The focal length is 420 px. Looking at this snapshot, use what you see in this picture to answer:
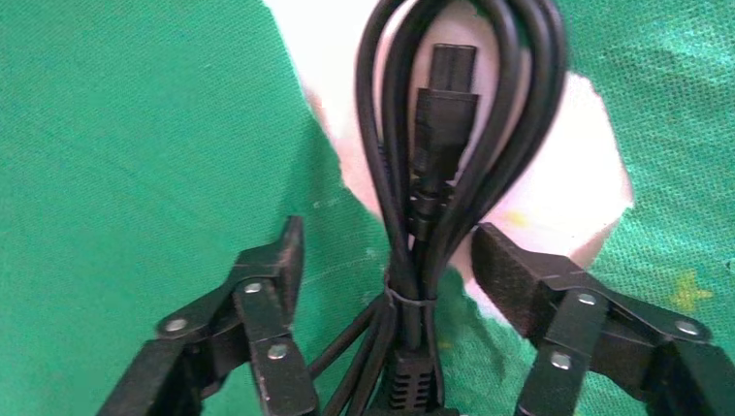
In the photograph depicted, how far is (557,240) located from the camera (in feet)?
0.512

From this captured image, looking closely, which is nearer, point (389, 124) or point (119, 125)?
point (389, 124)

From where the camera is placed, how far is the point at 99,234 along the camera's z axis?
0.227 meters

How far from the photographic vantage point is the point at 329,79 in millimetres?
161

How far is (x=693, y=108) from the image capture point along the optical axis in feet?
0.426

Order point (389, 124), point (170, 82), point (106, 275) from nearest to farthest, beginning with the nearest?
point (389, 124) < point (170, 82) < point (106, 275)

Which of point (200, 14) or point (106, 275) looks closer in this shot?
point (200, 14)

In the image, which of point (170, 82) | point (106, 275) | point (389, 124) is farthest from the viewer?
point (106, 275)

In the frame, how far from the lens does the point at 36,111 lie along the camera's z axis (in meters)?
0.211

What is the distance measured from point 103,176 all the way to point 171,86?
2.69 inches

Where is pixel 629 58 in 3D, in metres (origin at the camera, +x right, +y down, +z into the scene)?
(0.081, -0.046, 0.131)

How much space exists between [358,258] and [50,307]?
8.54 inches

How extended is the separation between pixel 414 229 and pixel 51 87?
19.1cm

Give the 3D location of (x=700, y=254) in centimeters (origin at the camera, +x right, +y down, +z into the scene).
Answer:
(11.2, 1.6, 14.2)

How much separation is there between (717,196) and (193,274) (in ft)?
0.727

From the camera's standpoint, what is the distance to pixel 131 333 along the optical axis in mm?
247

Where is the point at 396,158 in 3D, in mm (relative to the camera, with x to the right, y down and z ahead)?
(9, -16, 139)

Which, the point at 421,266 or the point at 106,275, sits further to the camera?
the point at 106,275

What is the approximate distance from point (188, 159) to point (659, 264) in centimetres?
19.4

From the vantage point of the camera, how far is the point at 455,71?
0.124 metres

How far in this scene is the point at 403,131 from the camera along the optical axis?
13.9 centimetres

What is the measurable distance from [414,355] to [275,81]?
116 mm

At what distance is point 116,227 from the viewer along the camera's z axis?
8.72 inches
